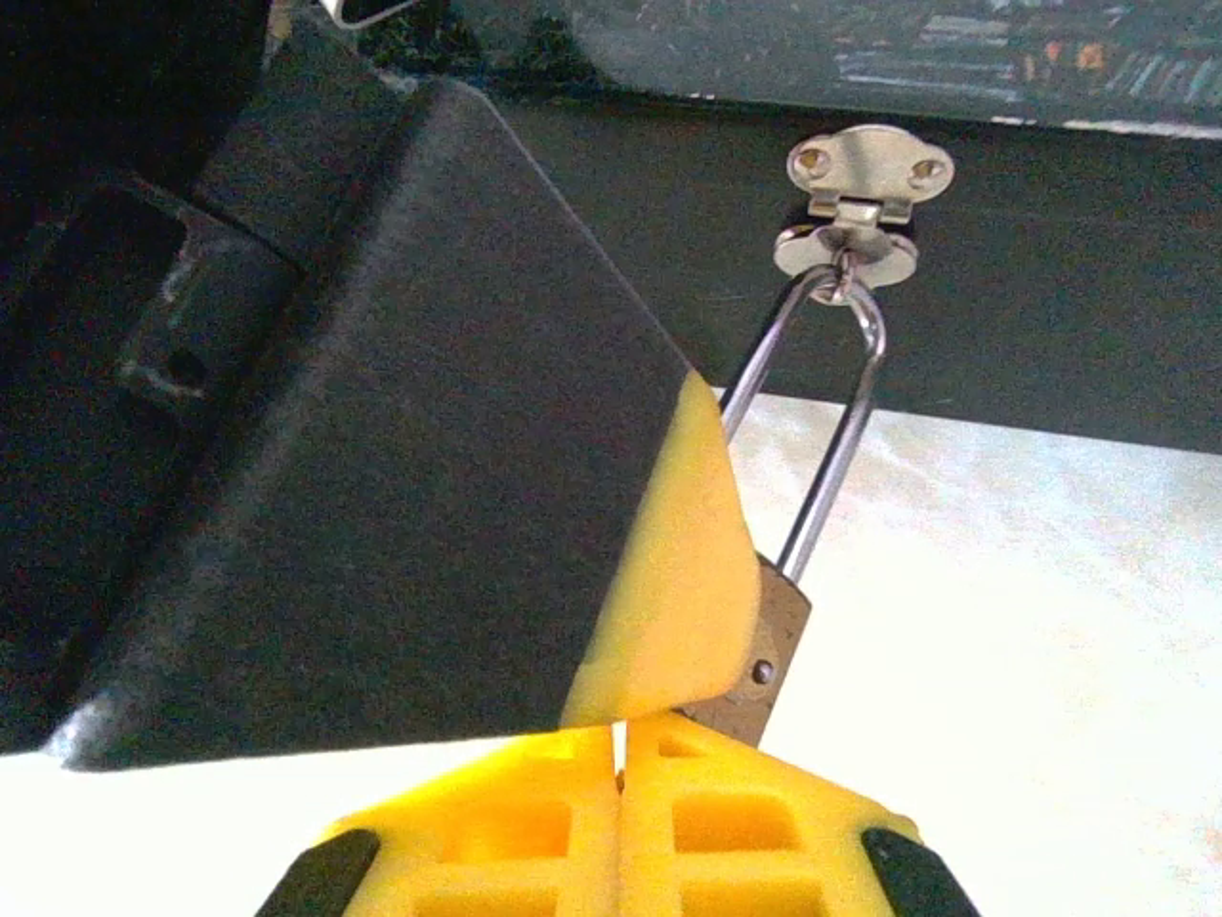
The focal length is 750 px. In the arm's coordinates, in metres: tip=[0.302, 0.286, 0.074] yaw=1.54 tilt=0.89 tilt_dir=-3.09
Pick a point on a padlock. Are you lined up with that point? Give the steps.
Padlock: at (762, 660)
Spot straight below the gripper: (616, 750)
Gap right in the image ≈ 0.020 m
Gap up in the image ≈ 0.012 m
Image right, in the arm's axes = (cos(yaw), sin(yaw)) = (cos(1.54), sin(1.54)) = (0.031, 1.000)
Image up, in the arm's axes = (-sin(yaw), cos(yaw)) = (-1.000, 0.031)
Move = gap right * image right + gap up * image up = 0.020 * (0.031, 1.000) + 0.012 * (-1.000, 0.031) = (-0.011, 0.020) m
New position = tip + move = (0.302, 0.286) + (-0.011, 0.020) = (0.291, 0.306) m
Distance to move = sqrt((-0.011)^2 + 0.020^2) = 0.023 m
Lined up (within 0.02 m)? 0.023 >= 0.02, so no
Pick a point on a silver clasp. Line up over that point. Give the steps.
Silver clasp: at (854, 209)
Spot straight below the gripper: (616, 750)
Gap right in the image ≈ 0.038 m
Gap up in the image ≈ 0.074 m
Image right, in the arm's axes = (cos(yaw), sin(yaw)) = (cos(1.54), sin(1.54)) = (0.031, 1.000)
Image up, in the arm's axes = (-sin(yaw), cos(yaw)) = (-1.000, 0.031)
Move = gap right * image right + gap up * image up = 0.038 * (0.031, 1.000) + 0.074 * (-1.000, 0.031) = (-0.073, 0.040) m
New position = tip + move = (0.302, 0.286) + (-0.073, 0.040) = (0.229, 0.326) m
Distance to move = sqrt((-0.073)^2 + 0.040^2) = 0.083 m
Lined up before the move (within 0.02 m)? 0.083 >= 0.02, so no
